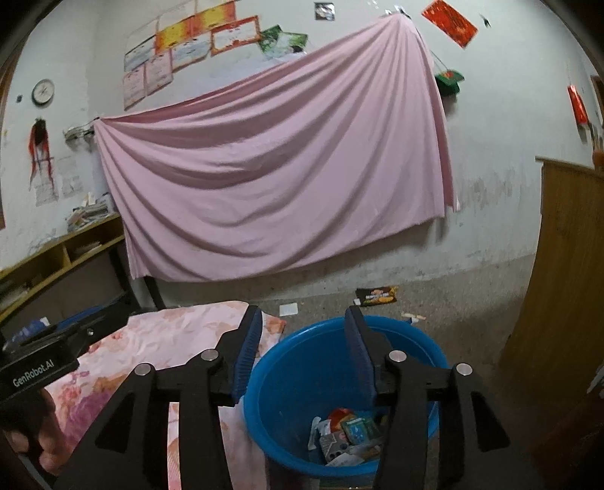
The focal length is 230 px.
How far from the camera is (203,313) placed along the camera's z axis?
14.59 inches

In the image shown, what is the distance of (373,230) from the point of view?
3.434 ft

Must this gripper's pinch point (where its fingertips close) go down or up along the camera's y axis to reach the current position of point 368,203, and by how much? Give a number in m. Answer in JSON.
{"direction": "up", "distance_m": 0.255}

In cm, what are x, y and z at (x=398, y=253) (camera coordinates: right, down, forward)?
(52.7, 1.3, 116.3)

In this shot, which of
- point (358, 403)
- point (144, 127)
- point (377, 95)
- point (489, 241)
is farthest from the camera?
point (489, 241)

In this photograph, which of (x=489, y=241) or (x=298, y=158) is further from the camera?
(x=489, y=241)

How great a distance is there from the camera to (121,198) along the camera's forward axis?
101.1 cm

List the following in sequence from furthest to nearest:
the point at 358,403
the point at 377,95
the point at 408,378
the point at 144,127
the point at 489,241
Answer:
the point at 489,241 > the point at 144,127 > the point at 377,95 > the point at 358,403 > the point at 408,378

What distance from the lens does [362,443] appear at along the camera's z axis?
0.329 m

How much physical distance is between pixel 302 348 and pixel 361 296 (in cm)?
90.7

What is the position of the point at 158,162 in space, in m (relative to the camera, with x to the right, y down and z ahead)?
(-0.741, -0.469, 0.993)

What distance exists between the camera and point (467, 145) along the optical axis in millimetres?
904

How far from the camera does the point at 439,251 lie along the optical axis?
113.7 centimetres

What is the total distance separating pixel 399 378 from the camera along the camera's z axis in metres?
0.064

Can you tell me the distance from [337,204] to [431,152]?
0.524 metres

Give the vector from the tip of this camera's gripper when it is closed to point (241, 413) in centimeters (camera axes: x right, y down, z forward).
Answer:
(-7.5, 17.0, 10.7)

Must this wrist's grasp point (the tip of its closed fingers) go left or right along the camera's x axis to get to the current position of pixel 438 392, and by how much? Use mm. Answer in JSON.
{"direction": "right", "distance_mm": 47}

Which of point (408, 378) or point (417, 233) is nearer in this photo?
point (408, 378)

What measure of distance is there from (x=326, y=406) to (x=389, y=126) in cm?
107.0

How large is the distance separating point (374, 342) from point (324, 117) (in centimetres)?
104.5

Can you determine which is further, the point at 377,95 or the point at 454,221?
the point at 454,221

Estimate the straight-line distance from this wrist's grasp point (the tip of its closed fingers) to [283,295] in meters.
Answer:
1.197

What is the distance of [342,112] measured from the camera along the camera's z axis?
898mm

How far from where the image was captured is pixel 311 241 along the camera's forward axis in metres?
1.070

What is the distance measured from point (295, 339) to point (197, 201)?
958 millimetres

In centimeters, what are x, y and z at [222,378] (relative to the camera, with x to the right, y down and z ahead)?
(-2.6, 4.4, 6.8)

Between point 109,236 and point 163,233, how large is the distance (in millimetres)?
410
